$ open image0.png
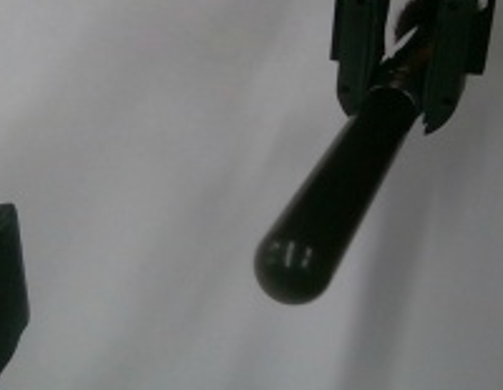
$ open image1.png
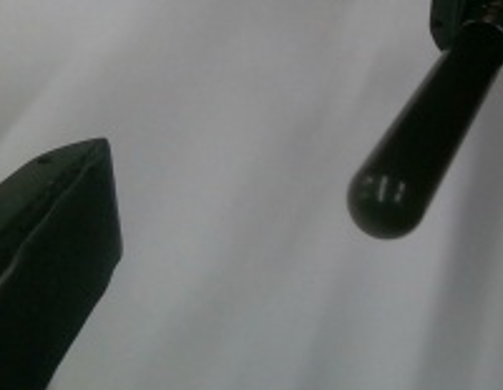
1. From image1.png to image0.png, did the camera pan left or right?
Right
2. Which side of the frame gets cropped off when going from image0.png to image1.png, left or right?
Right
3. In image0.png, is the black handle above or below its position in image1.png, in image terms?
Below
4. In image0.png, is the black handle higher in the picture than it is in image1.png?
No
